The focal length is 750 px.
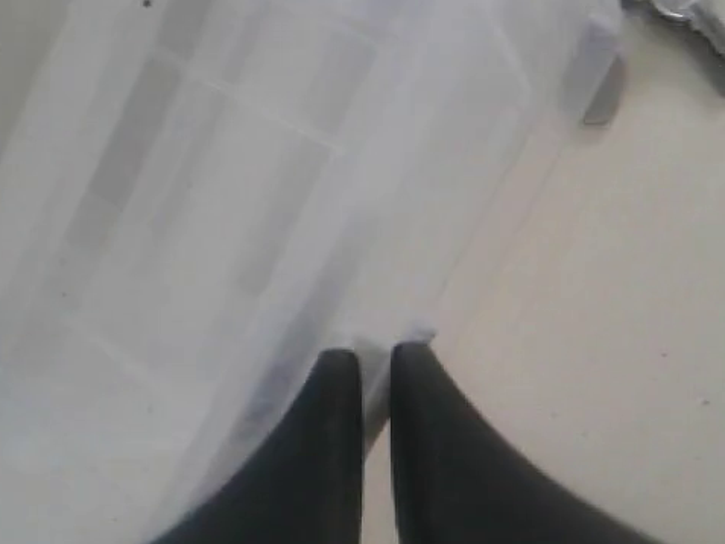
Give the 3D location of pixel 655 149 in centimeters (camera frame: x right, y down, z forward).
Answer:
(11.1, -4.6, 28.3)

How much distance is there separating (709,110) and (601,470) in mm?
138

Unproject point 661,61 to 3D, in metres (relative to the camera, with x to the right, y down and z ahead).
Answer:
(0.114, -0.080, 0.285)

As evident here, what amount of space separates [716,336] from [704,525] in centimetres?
6.4

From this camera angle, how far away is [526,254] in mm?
300

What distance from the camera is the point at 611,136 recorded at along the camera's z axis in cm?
29.0

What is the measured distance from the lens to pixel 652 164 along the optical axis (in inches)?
11.15

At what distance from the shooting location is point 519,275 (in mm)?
300

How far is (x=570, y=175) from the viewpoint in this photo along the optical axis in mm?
296

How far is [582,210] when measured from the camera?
0.960ft

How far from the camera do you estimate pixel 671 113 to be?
0.925 ft

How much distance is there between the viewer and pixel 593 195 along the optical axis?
0.956 feet

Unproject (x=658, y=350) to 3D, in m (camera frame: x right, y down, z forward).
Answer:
(0.108, 0.028, 0.274)

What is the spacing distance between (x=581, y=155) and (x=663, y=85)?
39mm

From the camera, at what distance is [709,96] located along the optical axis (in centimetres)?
27.7
